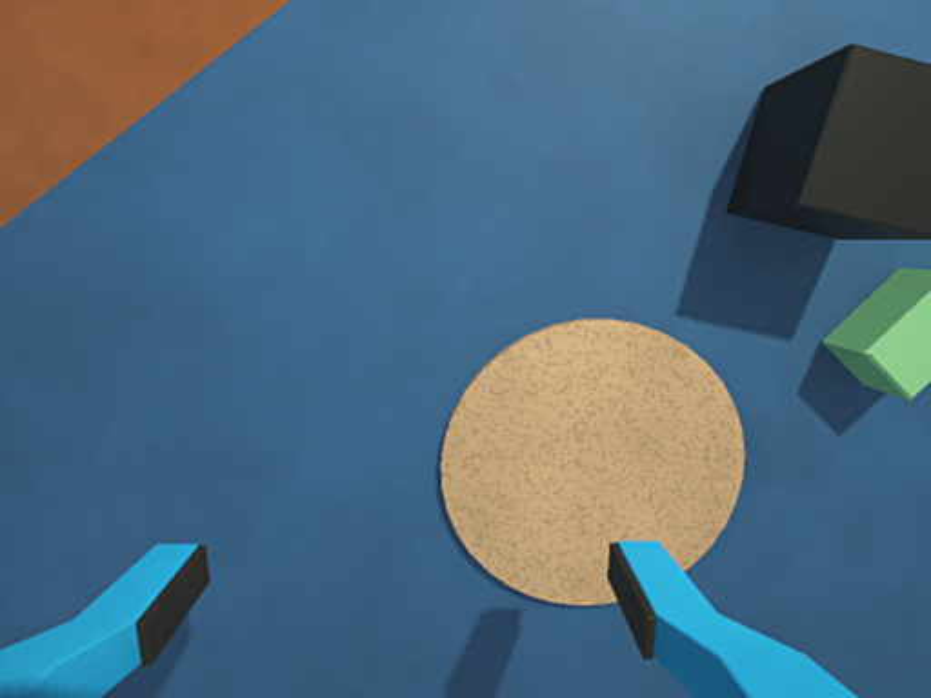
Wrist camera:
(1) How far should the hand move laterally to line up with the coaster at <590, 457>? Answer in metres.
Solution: 0.053 metres right
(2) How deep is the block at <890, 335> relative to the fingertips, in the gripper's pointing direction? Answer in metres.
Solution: 0.035 metres
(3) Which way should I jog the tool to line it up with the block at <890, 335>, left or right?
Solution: Right
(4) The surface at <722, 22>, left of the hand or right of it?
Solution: Right
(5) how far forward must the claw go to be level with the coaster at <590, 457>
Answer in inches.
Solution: 2.0 inches
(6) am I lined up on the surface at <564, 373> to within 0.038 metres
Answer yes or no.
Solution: No
